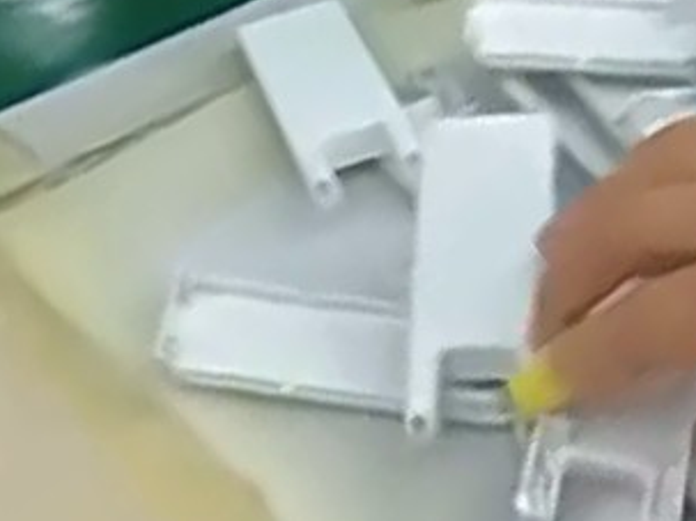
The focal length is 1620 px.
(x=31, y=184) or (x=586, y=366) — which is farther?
(x=31, y=184)

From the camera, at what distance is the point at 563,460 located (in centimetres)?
40.6

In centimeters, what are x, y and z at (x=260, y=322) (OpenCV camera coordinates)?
(-2.5, 1.8, 46.9)

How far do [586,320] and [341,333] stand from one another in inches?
3.39

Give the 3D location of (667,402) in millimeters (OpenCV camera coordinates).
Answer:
(86, 38, 440)

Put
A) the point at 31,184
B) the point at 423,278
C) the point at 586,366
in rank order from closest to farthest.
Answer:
the point at 586,366
the point at 423,278
the point at 31,184

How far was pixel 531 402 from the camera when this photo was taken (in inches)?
16.27

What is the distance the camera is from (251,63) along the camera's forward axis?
1.803 feet

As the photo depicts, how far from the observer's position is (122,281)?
0.49 m

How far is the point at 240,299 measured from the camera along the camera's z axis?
477 mm

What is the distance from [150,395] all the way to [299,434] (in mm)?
46

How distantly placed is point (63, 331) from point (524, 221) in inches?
5.46

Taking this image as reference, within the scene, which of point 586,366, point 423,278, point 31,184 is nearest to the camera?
point 586,366

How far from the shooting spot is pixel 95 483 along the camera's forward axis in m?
0.45

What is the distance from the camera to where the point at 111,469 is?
0.45 meters

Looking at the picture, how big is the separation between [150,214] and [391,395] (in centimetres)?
10.6

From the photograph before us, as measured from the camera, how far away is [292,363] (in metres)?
0.46

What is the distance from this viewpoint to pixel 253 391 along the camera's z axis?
1.495 feet

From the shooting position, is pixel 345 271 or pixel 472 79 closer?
pixel 345 271

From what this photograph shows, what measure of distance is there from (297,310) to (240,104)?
0.312ft

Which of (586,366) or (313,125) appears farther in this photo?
(313,125)

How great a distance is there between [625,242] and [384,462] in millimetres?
93

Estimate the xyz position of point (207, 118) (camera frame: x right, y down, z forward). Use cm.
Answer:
(-4.6, -4.7, 53.2)
